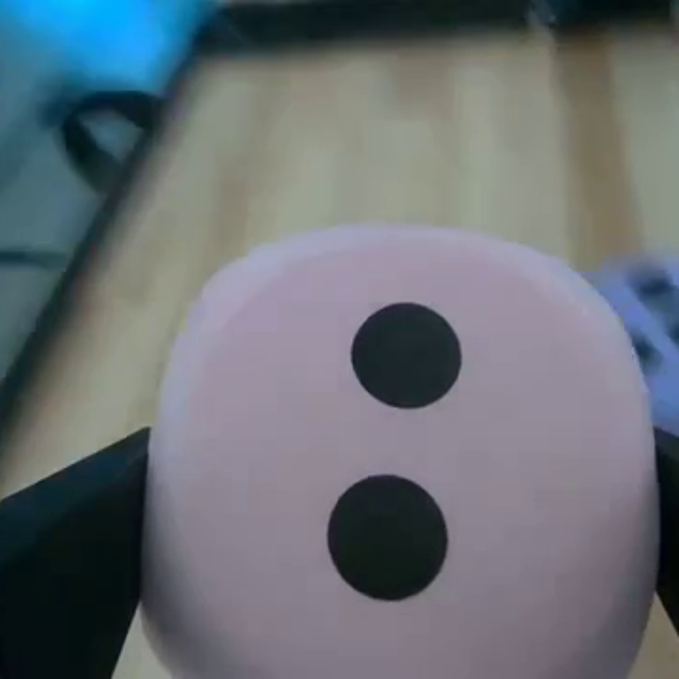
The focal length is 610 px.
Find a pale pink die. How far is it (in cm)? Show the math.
Pixel: (523, 451)
Opposite edges: (151, 452), (653, 452)
Size in pixels = 653 - 151 = 502 px
Actual size ≈ 7.5 cm
Depth = focal length × actual size / size in pixels = 610 × 7.5 / 502 = 9.1 cm
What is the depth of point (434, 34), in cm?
53.6
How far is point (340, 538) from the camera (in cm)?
8.4
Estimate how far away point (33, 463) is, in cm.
34.8
